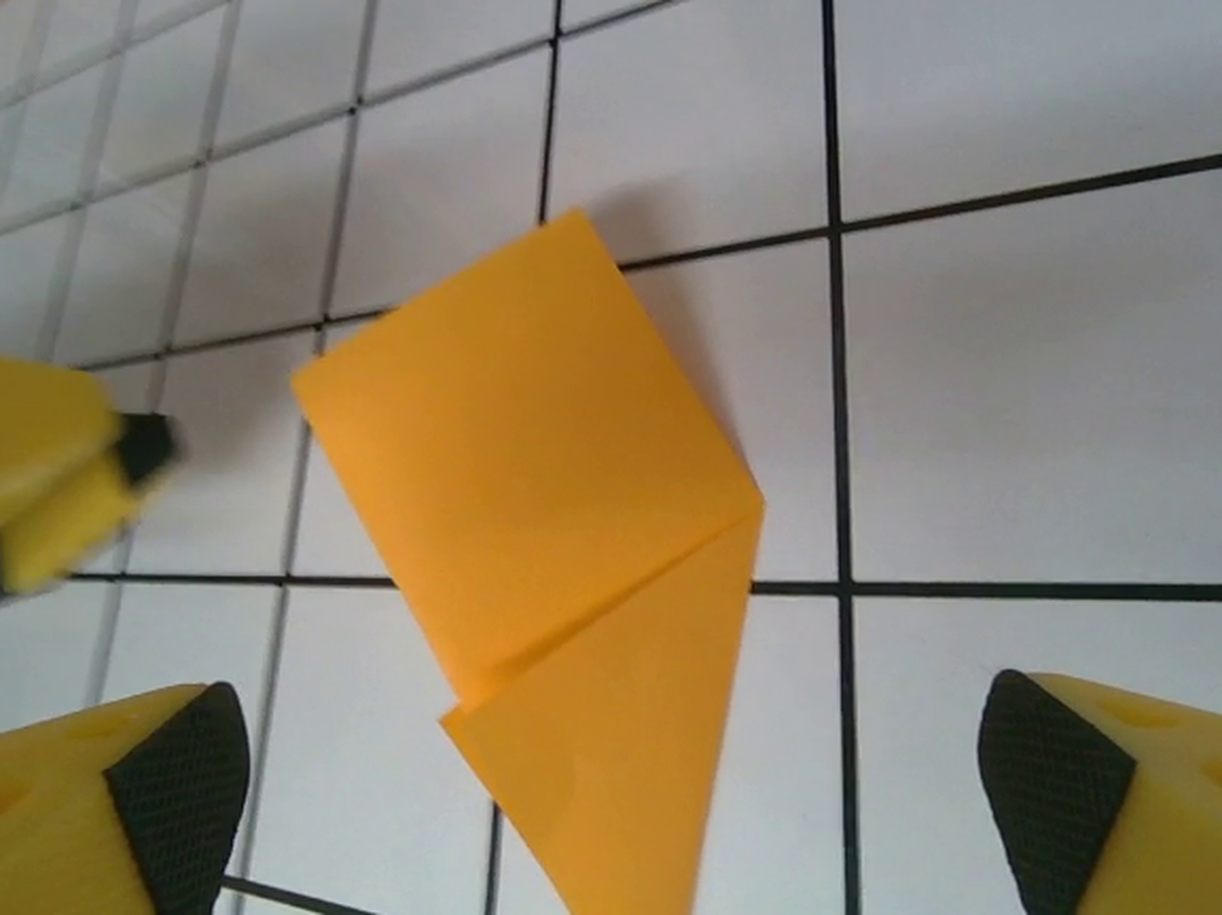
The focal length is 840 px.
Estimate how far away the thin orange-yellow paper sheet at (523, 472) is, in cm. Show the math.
Actual size ≈ 15.5 cm
Opposite edges: (424, 296), (708, 799)
Size in pixels = √((708 − 424)² + (799 − 296)²) = 578 px
Distance = focal length × actual size ÷ size in pixels = 840 × 15.5 ÷ 578 = 22.5 cm
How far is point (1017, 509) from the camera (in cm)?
19.6
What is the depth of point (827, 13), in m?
0.257
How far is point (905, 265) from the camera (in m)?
0.224
